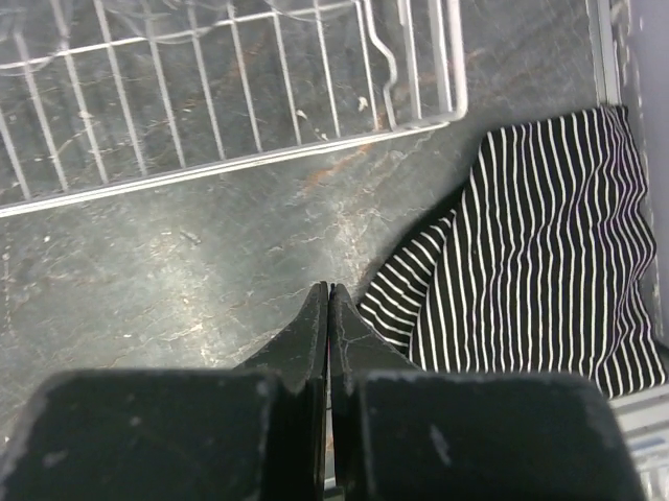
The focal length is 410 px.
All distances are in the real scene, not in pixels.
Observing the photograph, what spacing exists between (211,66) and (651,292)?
16.54 inches

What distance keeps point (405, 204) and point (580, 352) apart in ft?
0.666

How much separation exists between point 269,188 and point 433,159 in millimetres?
133

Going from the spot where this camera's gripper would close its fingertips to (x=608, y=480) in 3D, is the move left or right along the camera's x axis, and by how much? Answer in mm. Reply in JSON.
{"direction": "right", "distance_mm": 22}

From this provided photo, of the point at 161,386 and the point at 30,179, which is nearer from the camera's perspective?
the point at 161,386

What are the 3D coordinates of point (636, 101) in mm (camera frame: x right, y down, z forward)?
(250, -124, 334)

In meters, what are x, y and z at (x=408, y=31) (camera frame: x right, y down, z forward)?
(0.055, -0.165, 0.303)

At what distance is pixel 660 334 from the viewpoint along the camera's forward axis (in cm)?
37.4

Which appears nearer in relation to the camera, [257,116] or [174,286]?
[257,116]

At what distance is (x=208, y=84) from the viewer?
303 millimetres

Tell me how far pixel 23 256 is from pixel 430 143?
1.103ft

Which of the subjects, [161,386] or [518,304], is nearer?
[161,386]

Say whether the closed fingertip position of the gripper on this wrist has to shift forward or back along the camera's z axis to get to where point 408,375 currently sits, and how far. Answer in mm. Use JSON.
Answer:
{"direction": "back", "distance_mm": 115}

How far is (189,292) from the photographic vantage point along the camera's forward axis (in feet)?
1.109

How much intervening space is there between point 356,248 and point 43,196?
24.9 cm

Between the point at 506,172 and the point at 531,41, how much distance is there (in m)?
0.104

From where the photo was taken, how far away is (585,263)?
335 mm

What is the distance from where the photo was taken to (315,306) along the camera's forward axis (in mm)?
120

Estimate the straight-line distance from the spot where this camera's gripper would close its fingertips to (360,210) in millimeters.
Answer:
190

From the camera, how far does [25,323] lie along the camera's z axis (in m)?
0.335

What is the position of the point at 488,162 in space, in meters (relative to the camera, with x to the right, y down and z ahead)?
(0.116, -0.067, 0.306)

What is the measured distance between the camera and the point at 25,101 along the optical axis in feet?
0.975

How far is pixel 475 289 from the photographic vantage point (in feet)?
1.023

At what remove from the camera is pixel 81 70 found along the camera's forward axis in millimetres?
295

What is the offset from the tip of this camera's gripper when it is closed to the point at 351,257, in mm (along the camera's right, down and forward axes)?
(16, -12, 191)
